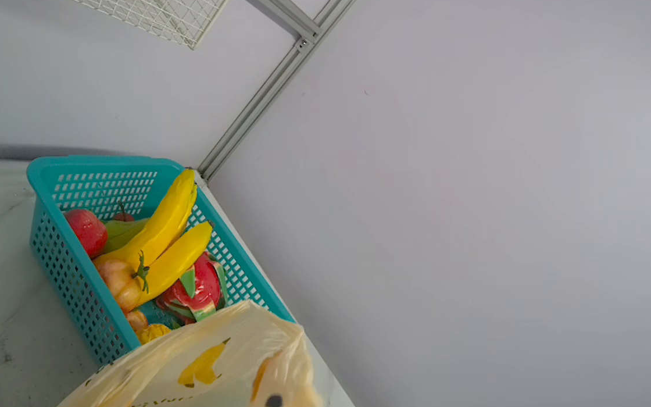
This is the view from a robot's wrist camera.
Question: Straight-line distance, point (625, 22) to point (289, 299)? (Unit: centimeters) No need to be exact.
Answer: They're about 75 centimeters apart.

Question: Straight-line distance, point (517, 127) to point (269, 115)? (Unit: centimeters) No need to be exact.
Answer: They're about 49 centimeters apart.

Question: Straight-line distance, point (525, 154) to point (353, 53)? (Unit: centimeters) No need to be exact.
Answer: They're about 37 centimeters apart.

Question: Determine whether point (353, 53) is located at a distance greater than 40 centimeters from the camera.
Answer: yes

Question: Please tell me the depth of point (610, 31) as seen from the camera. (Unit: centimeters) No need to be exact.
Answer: About 65 centimeters.

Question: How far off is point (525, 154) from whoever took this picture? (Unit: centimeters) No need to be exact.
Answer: Point (525, 154) sits about 70 centimeters away.

